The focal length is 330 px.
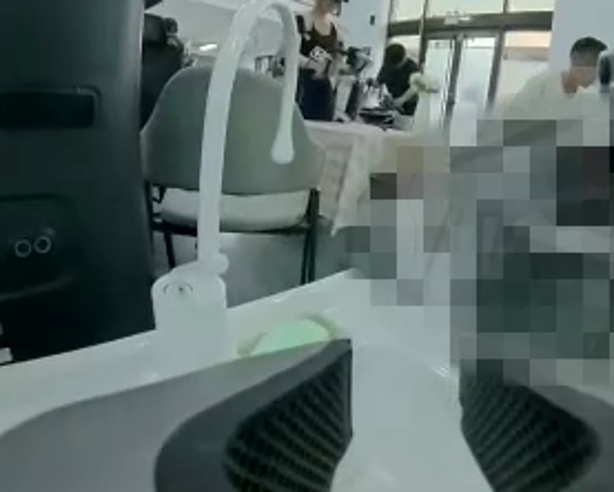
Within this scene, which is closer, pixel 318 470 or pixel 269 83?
pixel 318 470

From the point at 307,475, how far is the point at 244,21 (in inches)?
10.16

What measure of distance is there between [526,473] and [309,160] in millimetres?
807

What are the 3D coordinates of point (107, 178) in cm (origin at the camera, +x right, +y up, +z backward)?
(-27.9, 8.2, -45.5)

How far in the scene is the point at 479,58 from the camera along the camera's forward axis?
439.3 centimetres

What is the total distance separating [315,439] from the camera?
0.100 m

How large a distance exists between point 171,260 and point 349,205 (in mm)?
691

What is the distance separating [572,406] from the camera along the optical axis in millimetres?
60

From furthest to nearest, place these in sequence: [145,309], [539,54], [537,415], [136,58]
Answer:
[539,54]
[145,309]
[136,58]
[537,415]

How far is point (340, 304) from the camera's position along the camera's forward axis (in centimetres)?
43.1

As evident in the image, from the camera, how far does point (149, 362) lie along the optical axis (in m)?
0.314

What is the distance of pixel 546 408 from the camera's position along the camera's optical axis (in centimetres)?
6.6

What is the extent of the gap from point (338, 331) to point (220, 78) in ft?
0.928

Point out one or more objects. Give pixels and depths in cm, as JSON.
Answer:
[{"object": "soap", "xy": [284, 335], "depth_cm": 37.4}]

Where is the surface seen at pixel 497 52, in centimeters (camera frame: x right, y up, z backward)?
(288.7, 304.9, -410.4)

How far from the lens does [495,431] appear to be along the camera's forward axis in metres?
0.089

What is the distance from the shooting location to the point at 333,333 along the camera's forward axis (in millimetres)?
379
